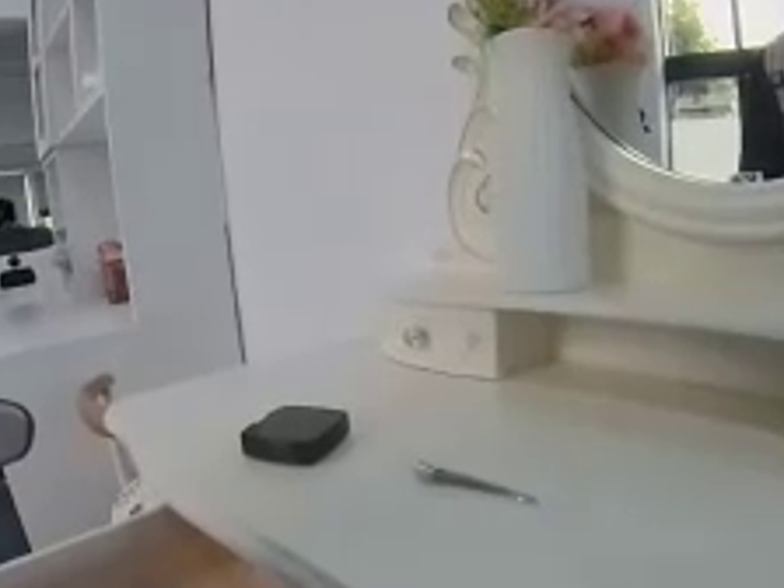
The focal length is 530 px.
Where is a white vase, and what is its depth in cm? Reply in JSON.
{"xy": [537, 197], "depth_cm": 45.7}
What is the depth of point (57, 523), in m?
1.01
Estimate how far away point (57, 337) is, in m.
1.01
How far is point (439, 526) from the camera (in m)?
0.29
